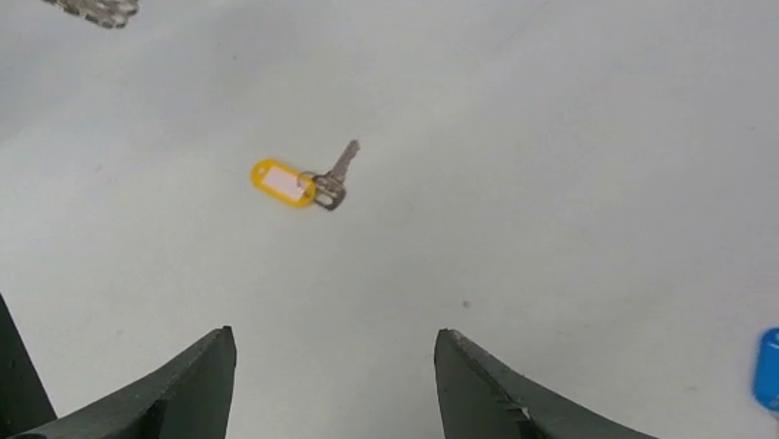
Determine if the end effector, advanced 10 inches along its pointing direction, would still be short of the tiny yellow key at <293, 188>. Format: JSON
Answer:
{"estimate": false}
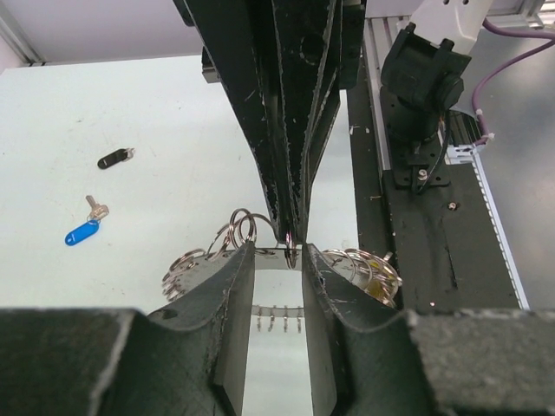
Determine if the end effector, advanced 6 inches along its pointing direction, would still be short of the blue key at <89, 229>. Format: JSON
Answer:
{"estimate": true}
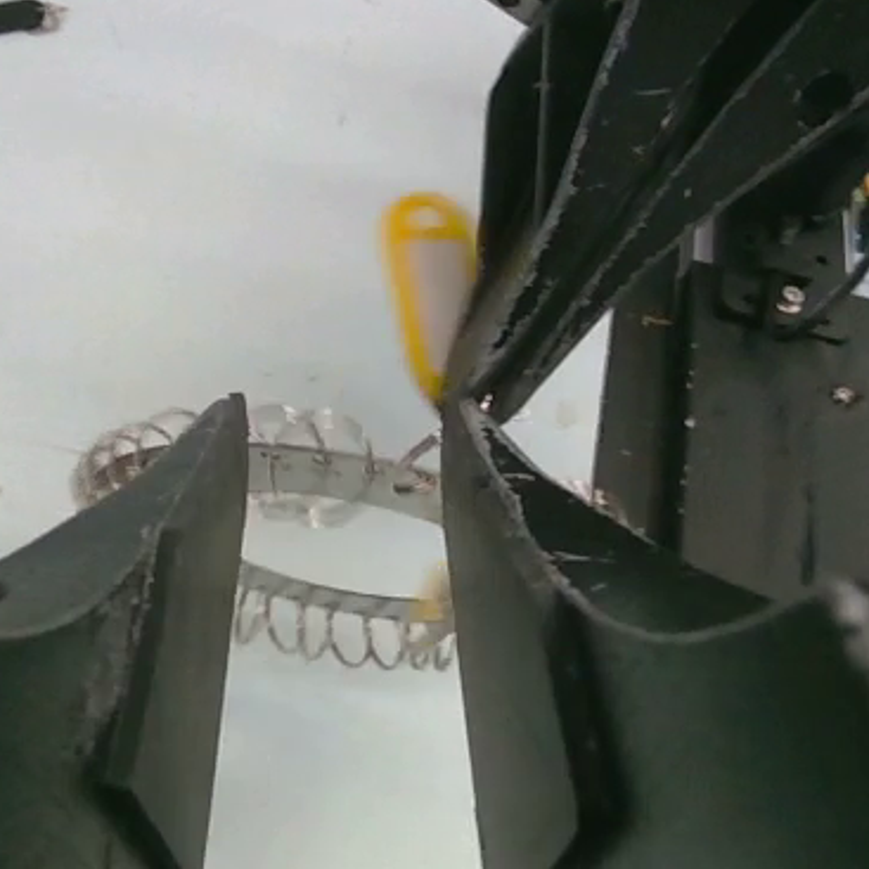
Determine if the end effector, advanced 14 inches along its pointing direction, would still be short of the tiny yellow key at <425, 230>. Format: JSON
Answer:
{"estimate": false}
